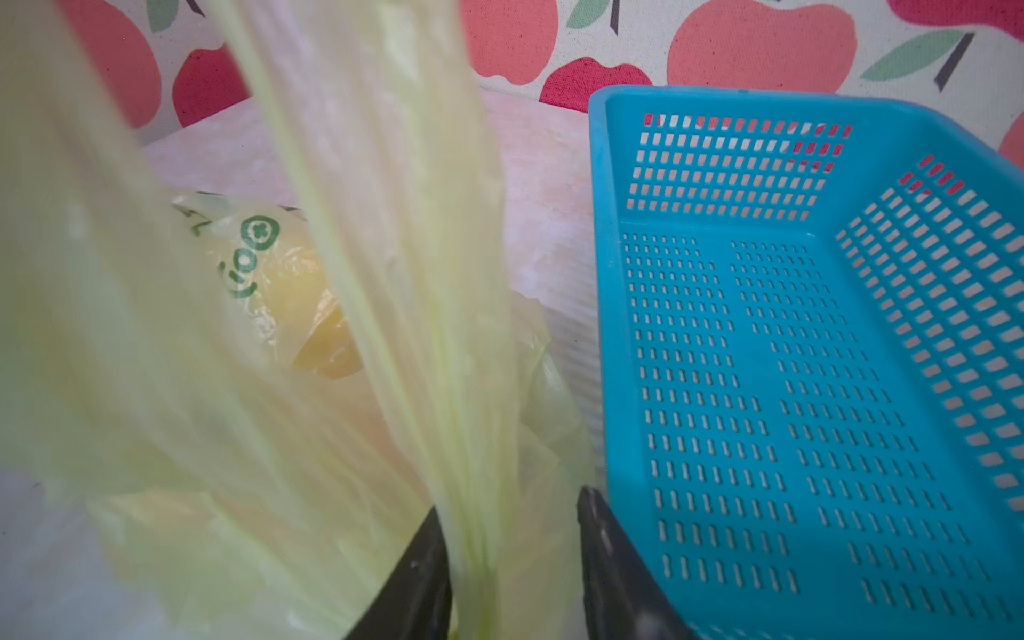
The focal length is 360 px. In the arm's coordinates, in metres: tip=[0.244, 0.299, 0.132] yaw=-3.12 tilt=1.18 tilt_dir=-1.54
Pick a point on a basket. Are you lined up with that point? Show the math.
Basket: pixel (808, 228)
Spot straight below the gripper: (516, 578)
Error right in the image ~ 0.274 m
Error up in the image ~ 0.254 m
Image right, in the arm's axes = (cos(yaw), sin(yaw)) = (cos(-3.12), sin(-3.12)) = (-1.000, -0.022)
Image up, in the arm's axes = (-sin(yaw), cos(yaw)) = (0.022, -1.000)
Move = error right * image right + error up * image up = 0.274 * (-1.000, -0.022) + 0.254 * (0.022, -1.000) = (-0.268, -0.260) m
Target = tip + move = (0.244, 0.299) + (-0.268, -0.260) = (-0.024, 0.039) m
Length of the move = sqrt((-0.268)**2 + (-0.260)**2) = 0.373 m
Lined up (within 0.02 m)? 0.373 >= 0.02, so no
